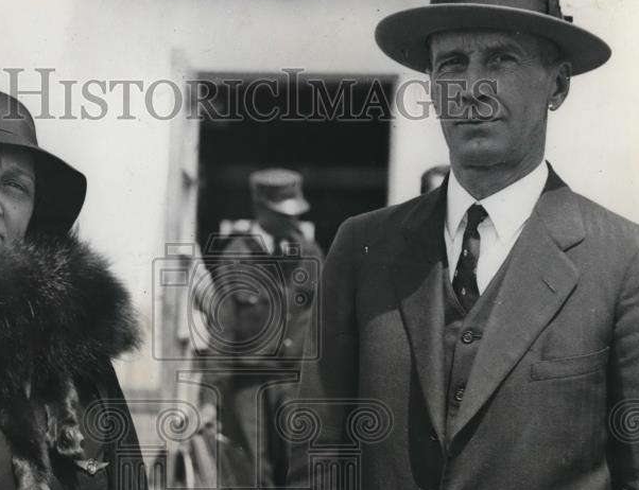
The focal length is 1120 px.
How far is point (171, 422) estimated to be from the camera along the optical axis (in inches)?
114

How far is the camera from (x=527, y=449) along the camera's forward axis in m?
2.75

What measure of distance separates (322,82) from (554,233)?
2.34ft

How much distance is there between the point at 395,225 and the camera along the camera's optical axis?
115 inches

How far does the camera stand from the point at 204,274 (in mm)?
2927

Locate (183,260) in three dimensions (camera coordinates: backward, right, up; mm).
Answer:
(-2925, -356, -40)

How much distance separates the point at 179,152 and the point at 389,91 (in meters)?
0.57

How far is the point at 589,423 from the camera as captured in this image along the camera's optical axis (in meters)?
2.77

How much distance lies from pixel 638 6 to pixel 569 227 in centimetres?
63

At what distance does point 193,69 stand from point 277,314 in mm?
678

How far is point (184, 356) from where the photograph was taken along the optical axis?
2.91 meters

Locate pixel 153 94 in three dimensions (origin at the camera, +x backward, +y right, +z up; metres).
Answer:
(-2.95, -0.44, 0.39)

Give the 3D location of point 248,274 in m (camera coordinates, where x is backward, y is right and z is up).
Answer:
(-2.94, -0.18, -0.08)

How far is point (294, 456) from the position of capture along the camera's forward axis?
2882 millimetres

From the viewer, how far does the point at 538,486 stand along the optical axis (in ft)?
9.06

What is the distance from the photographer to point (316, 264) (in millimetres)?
2923

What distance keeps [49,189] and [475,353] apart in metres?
1.15

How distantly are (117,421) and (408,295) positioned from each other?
0.81 meters
